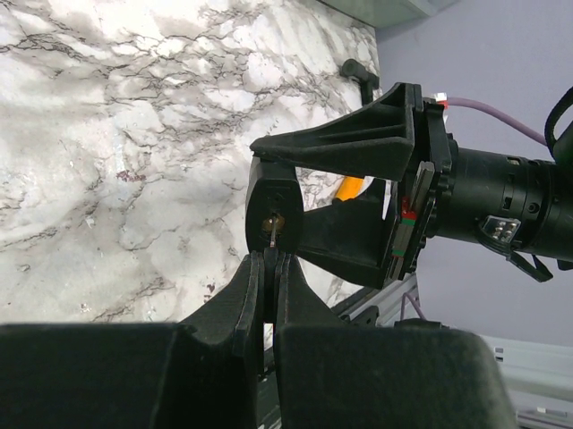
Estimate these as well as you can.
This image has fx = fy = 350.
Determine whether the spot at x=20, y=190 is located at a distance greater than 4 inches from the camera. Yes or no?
Yes
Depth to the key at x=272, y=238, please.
About 7.0 inches.
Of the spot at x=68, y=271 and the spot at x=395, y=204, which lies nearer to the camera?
The spot at x=395, y=204 sits closer.
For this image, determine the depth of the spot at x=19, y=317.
Roughly 8.9 inches.
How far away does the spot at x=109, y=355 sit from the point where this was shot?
Maybe 1.2 inches.
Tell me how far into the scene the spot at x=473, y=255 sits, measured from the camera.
Around 28.0 inches.
